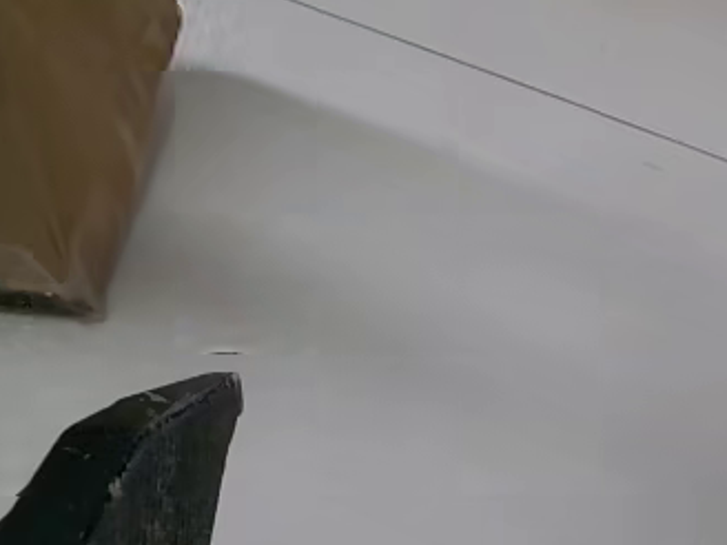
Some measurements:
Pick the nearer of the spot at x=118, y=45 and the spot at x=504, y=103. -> the spot at x=118, y=45
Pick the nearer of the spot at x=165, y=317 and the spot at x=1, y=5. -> the spot at x=1, y=5
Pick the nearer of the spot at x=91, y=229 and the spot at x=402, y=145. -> the spot at x=91, y=229
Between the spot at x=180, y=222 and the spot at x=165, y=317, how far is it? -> around 34 mm
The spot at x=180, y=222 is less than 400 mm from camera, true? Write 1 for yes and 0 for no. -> 1
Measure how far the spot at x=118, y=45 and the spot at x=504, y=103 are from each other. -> around 127 mm
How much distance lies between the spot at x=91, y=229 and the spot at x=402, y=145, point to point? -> around 100 mm
